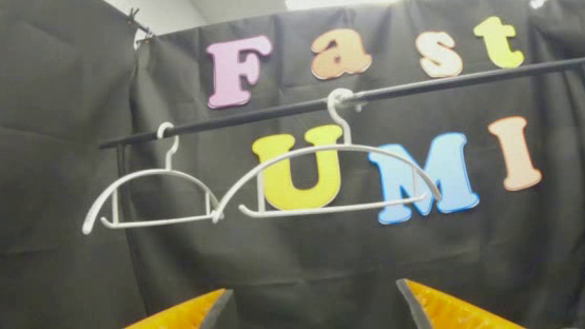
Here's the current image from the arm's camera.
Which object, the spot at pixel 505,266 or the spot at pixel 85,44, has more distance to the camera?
Farther: the spot at pixel 85,44
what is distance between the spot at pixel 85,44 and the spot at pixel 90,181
approx 592 mm
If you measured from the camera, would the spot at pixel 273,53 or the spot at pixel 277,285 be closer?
That would be the spot at pixel 277,285.
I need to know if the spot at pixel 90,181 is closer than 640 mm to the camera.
no
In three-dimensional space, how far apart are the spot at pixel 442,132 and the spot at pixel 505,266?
Around 562 mm, point to point.
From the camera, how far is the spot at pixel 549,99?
Depth: 937 mm.
